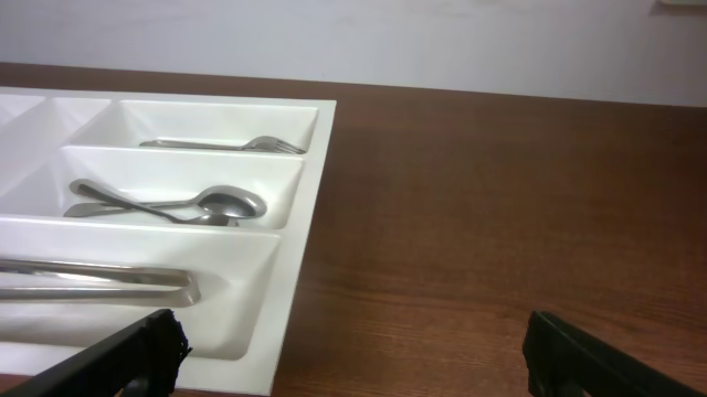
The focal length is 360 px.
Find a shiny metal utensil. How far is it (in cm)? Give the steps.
Position in the image: (106, 274)
Endpoints: (99, 303), (100, 263)
Size in pixels = sqrt((100 - 99)^2 + (303 - 263)^2) = 40 px
Actual size ≈ 3.5 cm
Distance = focal length * actual size / size in pixels = 360 * 3.5 / 40 = 31.5 cm
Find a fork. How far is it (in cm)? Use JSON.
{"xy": [266, 143], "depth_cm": 43.3}
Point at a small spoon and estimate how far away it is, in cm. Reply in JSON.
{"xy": [229, 200], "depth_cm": 36.1}
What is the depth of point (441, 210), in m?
0.382
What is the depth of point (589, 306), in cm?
28.8
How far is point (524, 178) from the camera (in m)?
0.425
